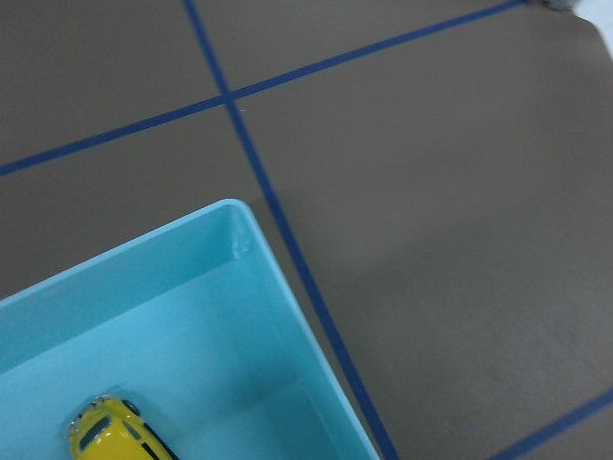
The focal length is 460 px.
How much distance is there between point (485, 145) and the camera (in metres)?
0.45

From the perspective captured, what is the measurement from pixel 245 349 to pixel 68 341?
0.14 metres

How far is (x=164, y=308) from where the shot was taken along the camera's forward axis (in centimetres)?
37.2

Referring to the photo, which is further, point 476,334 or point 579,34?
point 579,34

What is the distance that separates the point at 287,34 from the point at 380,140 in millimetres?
153

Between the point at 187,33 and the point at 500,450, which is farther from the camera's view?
the point at 187,33

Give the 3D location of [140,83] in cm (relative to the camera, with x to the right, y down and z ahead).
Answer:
(-16.2, -14.3, 44.6)

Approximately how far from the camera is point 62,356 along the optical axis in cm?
35.4

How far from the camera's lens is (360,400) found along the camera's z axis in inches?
14.18

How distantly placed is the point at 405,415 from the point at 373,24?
0.39 metres

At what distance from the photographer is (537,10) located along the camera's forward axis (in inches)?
20.22

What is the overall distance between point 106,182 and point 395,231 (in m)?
0.26

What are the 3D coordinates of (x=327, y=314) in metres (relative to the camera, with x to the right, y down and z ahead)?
(0.017, 0.070, 0.382)

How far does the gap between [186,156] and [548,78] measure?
37.9 cm

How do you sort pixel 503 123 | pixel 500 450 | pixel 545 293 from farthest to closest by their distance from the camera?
pixel 503 123 > pixel 545 293 > pixel 500 450

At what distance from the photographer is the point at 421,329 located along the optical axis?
0.38 meters

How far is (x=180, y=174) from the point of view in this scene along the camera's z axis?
416 mm

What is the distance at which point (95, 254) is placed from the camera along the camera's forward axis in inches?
15.16

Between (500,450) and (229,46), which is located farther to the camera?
(229,46)

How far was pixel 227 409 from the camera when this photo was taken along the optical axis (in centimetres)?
35.0

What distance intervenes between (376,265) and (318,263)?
0.165 feet

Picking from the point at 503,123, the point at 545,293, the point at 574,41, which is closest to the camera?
the point at 545,293

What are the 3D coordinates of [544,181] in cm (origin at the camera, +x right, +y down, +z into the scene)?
(22.6, -4.6, 43.9)
